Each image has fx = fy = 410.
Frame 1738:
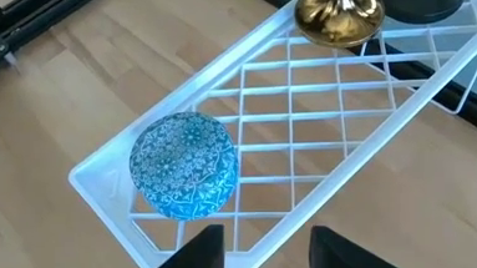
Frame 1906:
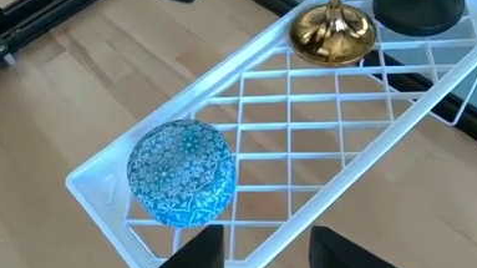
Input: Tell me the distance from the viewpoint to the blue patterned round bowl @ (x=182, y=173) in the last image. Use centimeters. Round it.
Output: roughly 23 cm
